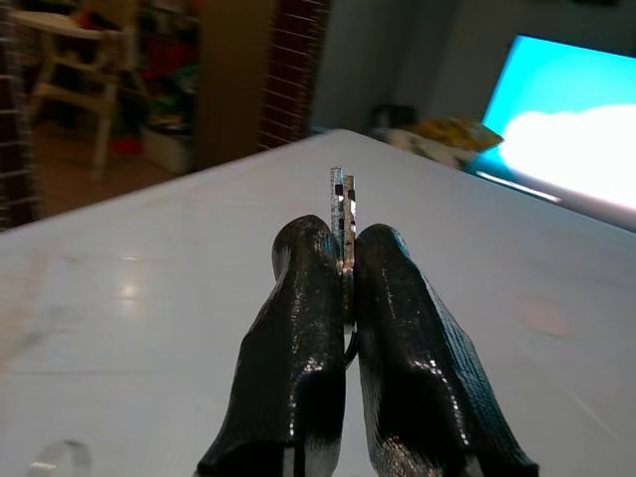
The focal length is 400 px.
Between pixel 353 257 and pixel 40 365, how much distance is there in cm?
22.5

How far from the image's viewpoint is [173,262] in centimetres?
33.6

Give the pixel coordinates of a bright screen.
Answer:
(571, 119)

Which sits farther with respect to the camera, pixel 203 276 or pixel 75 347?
pixel 203 276

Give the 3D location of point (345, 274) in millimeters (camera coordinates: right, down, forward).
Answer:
(6, 9, 85)

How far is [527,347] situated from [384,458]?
0.288 metres

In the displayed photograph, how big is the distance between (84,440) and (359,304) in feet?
0.594

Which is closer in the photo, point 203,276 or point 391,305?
point 391,305

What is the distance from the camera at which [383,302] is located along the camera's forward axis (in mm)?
70

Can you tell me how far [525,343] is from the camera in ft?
1.020

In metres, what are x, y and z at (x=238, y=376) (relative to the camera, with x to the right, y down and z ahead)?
(-0.012, 0.022, 0.061)

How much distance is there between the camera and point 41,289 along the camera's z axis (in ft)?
0.935

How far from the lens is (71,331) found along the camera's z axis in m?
0.252

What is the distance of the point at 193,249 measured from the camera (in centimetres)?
35.9

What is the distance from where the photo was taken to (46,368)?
22.5 cm

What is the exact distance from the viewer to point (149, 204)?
1.390 ft

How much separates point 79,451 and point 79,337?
0.273 feet

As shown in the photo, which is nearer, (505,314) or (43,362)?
(43,362)
